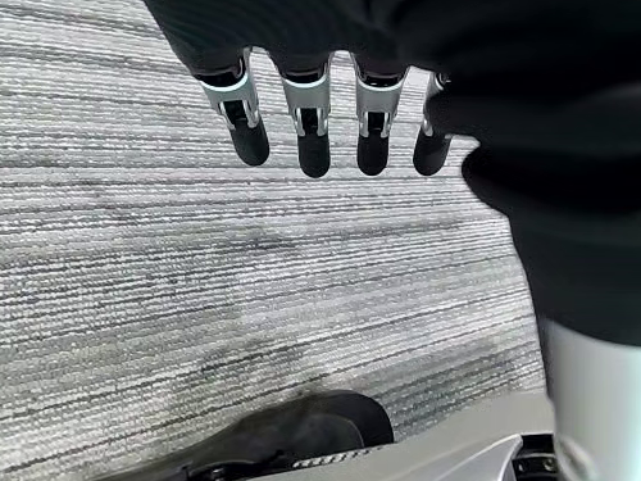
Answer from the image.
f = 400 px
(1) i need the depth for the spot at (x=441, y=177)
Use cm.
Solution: 49.5 centimetres
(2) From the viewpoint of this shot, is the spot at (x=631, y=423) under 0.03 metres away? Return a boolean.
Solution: false
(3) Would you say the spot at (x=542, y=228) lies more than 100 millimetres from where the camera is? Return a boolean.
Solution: false
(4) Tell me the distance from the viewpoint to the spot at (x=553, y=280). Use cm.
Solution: 6.4 centimetres
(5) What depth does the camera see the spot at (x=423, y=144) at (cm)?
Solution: 17.7 centimetres
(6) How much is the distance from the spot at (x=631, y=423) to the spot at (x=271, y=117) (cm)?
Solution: 39.7 centimetres
